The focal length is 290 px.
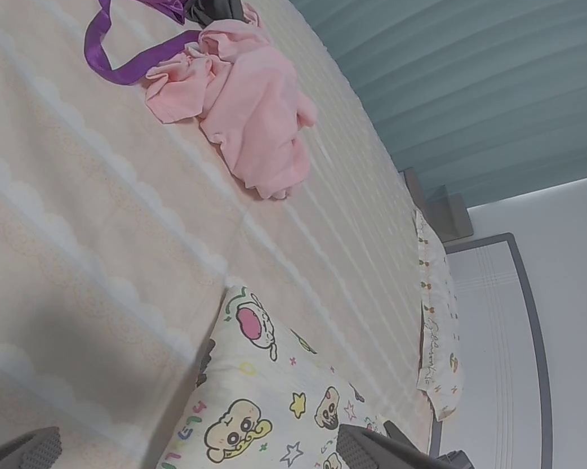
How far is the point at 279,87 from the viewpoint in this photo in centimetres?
28.9

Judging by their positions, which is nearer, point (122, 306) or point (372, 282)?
point (122, 306)

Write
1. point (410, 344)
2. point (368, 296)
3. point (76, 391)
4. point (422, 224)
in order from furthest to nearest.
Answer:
point (422, 224) → point (410, 344) → point (368, 296) → point (76, 391)

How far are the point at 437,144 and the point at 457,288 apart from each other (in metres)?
0.752

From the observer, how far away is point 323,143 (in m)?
0.593

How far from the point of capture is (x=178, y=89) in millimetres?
253

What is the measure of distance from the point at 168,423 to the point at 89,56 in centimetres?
30.7

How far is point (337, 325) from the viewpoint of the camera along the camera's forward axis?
41.6 cm

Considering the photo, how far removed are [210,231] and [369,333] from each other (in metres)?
0.386

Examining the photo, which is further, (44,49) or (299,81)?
(299,81)

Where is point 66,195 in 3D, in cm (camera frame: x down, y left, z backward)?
(-3.1, 14.2, -15.1)

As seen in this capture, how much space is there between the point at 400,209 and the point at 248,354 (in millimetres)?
1043

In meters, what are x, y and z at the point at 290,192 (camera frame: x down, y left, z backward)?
(-0.049, 0.003, -0.351)

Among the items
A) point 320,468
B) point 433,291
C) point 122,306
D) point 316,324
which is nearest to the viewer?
point 122,306

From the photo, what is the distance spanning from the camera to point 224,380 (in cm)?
17.0

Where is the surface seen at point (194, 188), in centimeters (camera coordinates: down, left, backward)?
(-4.4, 8.7, -25.5)

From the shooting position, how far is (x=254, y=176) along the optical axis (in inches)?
11.78

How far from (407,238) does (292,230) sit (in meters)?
0.798

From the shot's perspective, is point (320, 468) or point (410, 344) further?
point (410, 344)

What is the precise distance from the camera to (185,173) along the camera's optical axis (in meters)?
0.251

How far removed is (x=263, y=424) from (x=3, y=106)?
0.945 feet

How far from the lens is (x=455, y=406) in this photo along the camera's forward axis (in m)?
0.974

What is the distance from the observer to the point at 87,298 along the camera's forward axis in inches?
5.63
